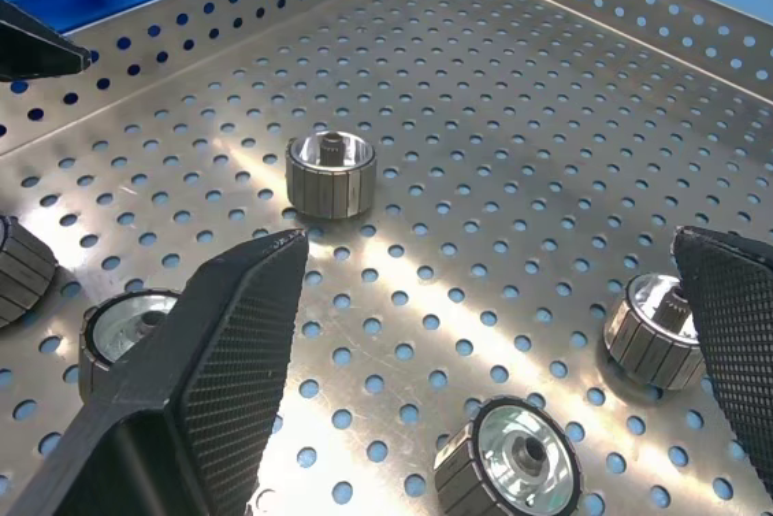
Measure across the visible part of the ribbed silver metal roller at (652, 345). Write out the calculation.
Physical size ≈ 4.2 cm
Opposite edges: (636, 278), (663, 388)
Size in the image = √((663 - 636)² + (388 - 278)²) = 113 px
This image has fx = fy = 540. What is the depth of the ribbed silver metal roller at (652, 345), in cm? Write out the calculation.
Distance = focal length · physical size / size in the image = 540 · 4.2 / 113 = 20.1 cm
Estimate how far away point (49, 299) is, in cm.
21.0
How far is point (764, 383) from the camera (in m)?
0.075
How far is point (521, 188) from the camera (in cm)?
27.9
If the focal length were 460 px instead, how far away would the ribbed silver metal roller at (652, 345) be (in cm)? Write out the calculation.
Distance = focal length · physical size / size in the image = 460 · 4.2 / 113 = 17.1 cm
